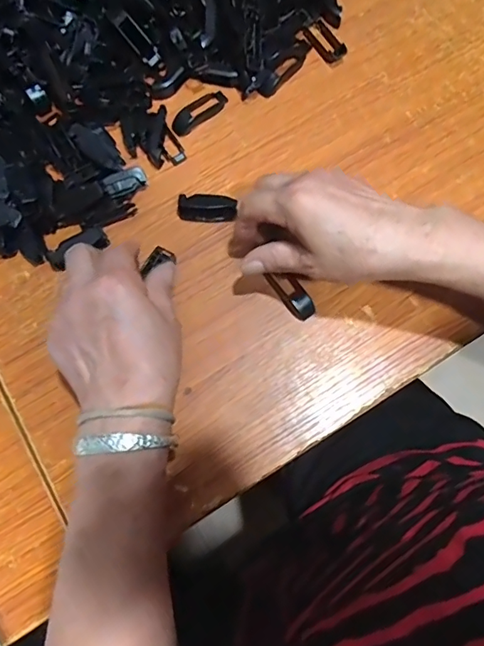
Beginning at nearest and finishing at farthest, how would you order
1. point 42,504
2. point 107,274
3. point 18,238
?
point 107,274 → point 42,504 → point 18,238

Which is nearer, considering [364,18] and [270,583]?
[270,583]

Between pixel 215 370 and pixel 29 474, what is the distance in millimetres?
160

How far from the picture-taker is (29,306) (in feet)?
1.28

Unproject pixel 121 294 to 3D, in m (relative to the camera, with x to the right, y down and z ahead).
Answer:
(-0.075, -0.018, 0.295)

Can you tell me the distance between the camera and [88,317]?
29.2 centimetres

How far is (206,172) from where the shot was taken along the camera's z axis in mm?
418

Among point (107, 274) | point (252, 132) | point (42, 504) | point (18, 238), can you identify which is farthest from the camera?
point (252, 132)

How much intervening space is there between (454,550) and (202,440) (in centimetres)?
18.2

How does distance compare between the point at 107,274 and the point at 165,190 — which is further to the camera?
the point at 165,190

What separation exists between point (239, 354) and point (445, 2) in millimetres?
393

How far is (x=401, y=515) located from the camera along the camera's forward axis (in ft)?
1.02

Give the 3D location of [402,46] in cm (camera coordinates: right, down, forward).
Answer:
(15.2, -26.1, 44.8)

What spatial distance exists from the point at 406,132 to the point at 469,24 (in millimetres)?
134

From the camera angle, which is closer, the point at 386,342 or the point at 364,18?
the point at 386,342

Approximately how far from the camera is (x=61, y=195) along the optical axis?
0.39 m

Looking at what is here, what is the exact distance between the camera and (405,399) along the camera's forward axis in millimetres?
501

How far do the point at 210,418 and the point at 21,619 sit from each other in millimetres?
190

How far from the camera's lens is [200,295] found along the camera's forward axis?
1.282 feet

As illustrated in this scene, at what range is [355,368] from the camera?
370mm

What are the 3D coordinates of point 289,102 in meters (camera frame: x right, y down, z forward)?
(0.044, -0.202, 0.435)

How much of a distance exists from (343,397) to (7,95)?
1.208ft

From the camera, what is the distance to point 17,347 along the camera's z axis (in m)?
0.38
